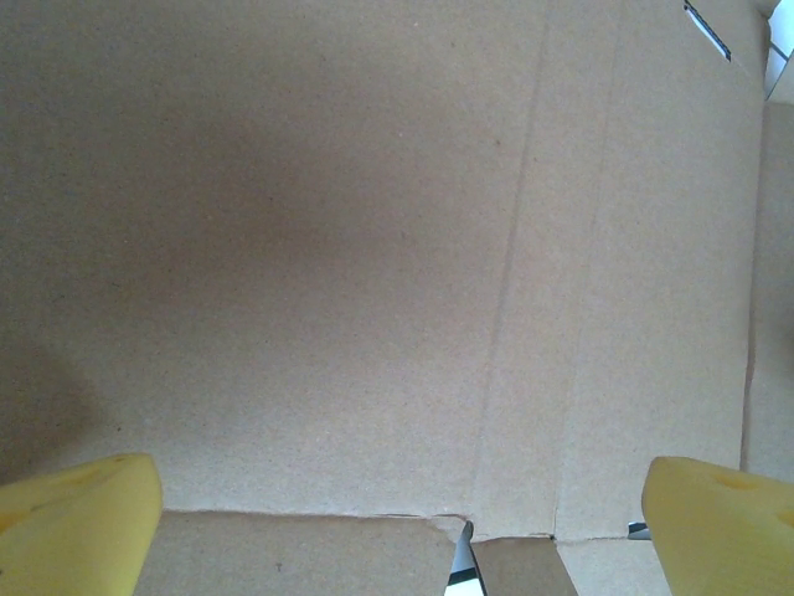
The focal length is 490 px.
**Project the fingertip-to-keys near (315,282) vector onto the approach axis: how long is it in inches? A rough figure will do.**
This photo doesn't show any keys.

